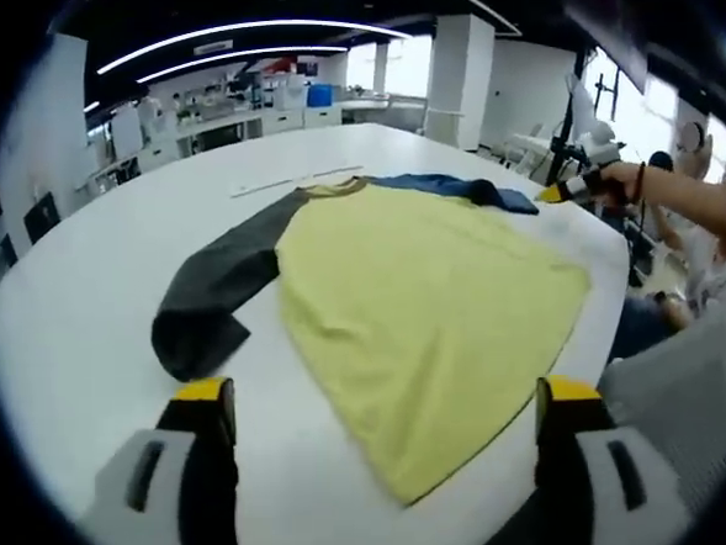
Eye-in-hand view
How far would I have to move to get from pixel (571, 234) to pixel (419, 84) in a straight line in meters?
5.81 meters
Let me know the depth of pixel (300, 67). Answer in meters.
3.83 meters
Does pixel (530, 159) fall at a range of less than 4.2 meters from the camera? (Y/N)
Y
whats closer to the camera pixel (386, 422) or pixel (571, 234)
Pixel (386, 422)
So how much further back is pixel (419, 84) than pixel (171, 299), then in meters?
4.29 meters
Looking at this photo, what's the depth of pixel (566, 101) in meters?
2.64 meters
